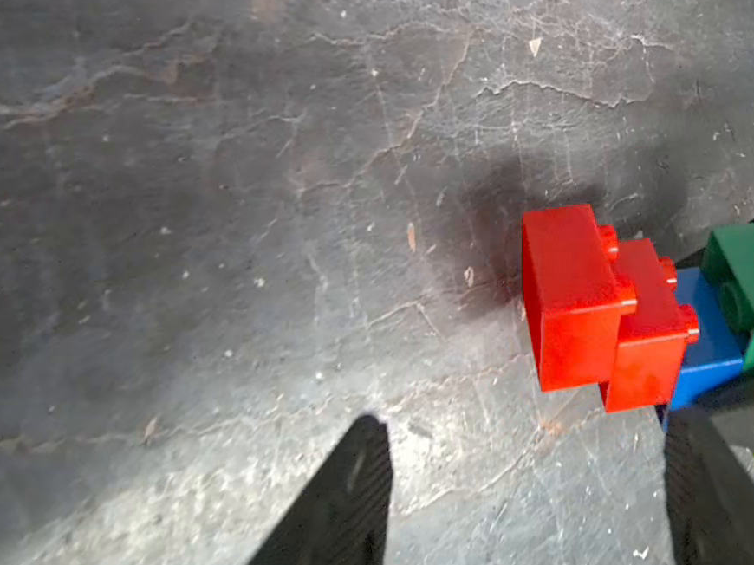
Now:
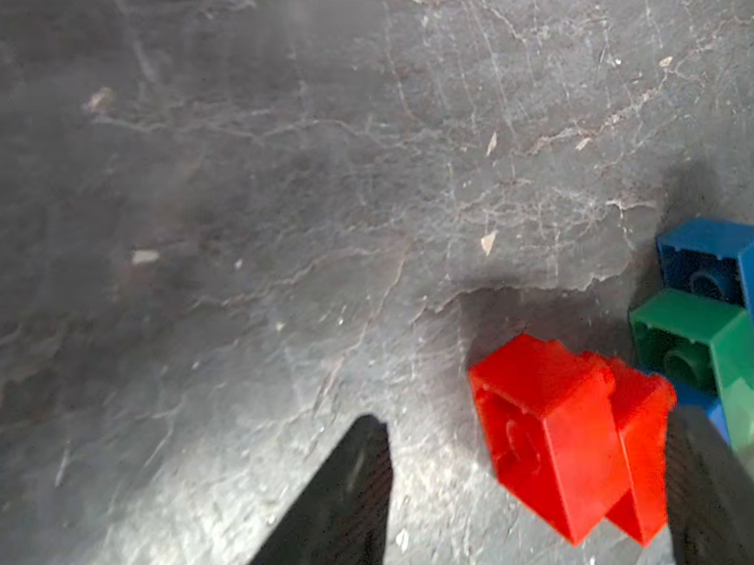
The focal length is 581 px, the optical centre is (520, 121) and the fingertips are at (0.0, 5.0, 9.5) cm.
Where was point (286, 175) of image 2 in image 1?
out of view
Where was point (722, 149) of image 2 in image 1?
[730, 13]
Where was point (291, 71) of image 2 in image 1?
out of view
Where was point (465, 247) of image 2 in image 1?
[516, 45]
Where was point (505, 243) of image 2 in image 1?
[549, 50]
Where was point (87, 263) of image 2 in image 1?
out of view
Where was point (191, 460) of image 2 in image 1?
[311, 162]
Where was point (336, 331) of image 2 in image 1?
[417, 88]
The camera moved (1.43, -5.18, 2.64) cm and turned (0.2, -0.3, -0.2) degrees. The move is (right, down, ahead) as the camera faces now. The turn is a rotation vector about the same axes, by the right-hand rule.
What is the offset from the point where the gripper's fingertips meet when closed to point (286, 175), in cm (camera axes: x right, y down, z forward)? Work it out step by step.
In image 1: out of view, so can't triangulate
Estimated depth ≈ 12.4 cm
Right of the camera = (x − centre x) × depth ÷ focal length = (286 − 520) × 12.4 ÷ 581 = -5.0 cm
Down from the camera = (y − centre y) × depth ÷ focal length = (175 − 121) × 12.4 ÷ 581 = 1.2 cm
From the fingertips = (right, down, depth) − fingertips = (-5.0, 1.2, 12.4) − (0.0, 5.0, 9.5) = (-5.0, -3.8, 2.9) cm
Between the fingers? no
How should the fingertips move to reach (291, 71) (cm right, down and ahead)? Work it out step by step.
In image 1: out of view, so can't triangulate
Estimated depth ≈ 12.6 cm
Right of the camera = (x − centre x) × depth ÷ focal length = (291 − 520) × 12.6 ÷ 581 = -5.0 cm
Down from the camera = (y − centre y) × depth ÷ focal length = (71 − 121) × 12.6 ÷ 581 = -1.1 cm
From the fingertips = (right, down, depth) − fingertips = (-5.0, -1.1, 12.6) − (0.0, 5.0, 9.5) = (-5.0, -6.1, 3.1) cm
Between the fingers? no
